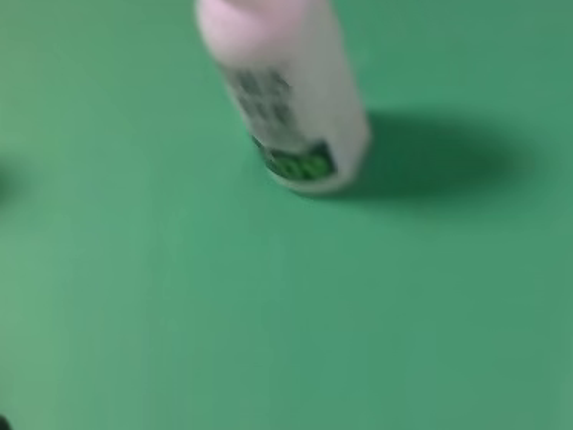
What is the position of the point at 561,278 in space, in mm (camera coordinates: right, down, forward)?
(124, 29, 412)

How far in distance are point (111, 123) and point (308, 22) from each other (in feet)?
0.62

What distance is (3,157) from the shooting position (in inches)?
21.82

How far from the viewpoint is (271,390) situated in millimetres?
421

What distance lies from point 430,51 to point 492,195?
0.11m

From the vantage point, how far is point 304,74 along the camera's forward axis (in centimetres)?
41.1

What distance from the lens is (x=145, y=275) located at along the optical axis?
47.8 cm

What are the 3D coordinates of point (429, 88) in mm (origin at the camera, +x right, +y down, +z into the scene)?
(77, -69, 498)

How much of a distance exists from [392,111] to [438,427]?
18.1cm

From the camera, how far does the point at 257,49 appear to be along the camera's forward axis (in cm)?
39.4

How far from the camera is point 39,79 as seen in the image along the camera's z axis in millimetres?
586

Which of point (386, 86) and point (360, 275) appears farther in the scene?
point (386, 86)

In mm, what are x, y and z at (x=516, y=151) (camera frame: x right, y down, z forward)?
(116, -32, 459)

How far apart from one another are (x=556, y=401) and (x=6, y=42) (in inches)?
16.58

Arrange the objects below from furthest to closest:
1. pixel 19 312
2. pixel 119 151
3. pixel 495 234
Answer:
pixel 119 151 > pixel 19 312 > pixel 495 234

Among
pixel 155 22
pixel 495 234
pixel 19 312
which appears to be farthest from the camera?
pixel 155 22

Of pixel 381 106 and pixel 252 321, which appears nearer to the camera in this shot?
pixel 252 321

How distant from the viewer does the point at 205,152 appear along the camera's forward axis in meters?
0.51

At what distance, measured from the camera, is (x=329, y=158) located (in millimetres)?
455

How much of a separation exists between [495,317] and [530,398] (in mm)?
41

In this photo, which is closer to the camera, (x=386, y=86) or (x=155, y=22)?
(x=386, y=86)

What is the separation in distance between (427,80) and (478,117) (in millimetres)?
40

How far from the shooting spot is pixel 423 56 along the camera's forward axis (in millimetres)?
512
